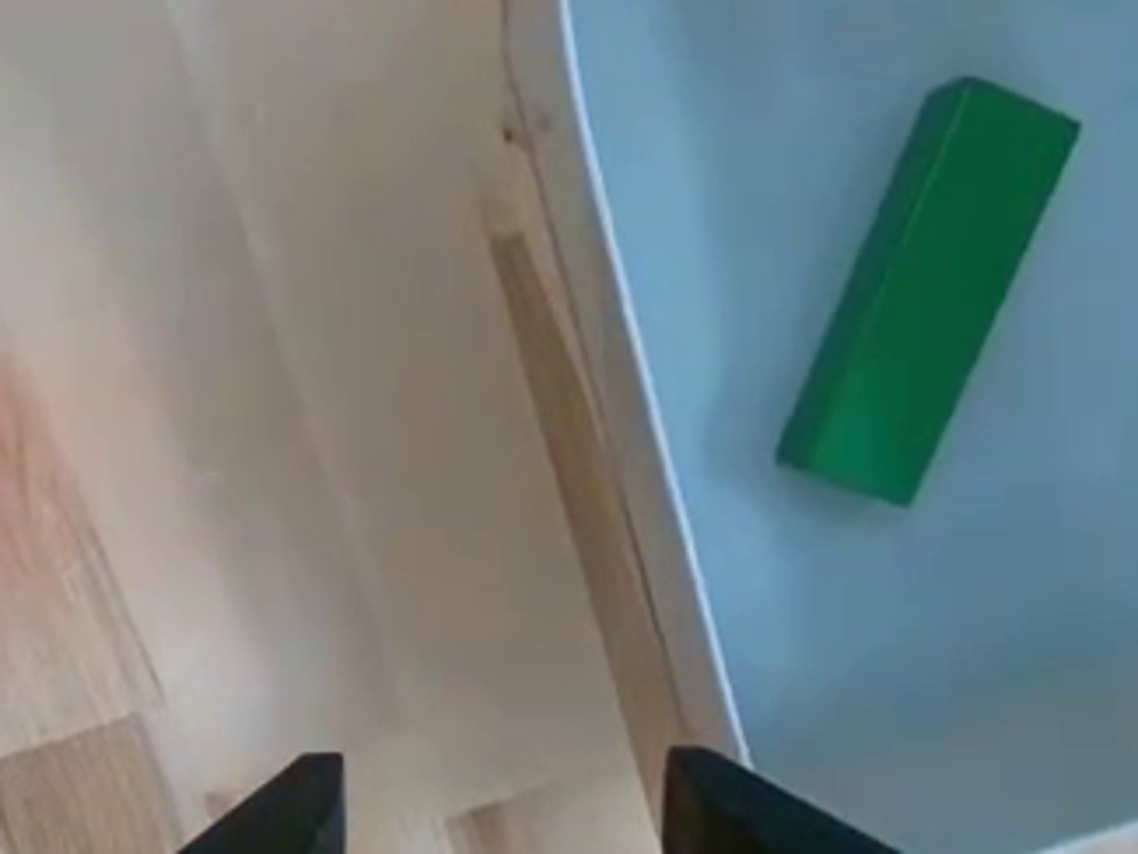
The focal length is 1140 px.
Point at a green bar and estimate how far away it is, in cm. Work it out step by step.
Position in the image: (926, 292)
Endpoints: (841, 489), (1011, 93)
Span in pixels = √((1011 − 841)² + (489 − 93)²) = 431 px
Actual span ≈ 7.7 cm
Depth = focal length × actual span / span in pixels = 1140 × 7.7 / 431 = 20.4 cm
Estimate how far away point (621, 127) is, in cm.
21.3
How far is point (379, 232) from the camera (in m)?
0.218
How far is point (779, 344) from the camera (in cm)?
22.6
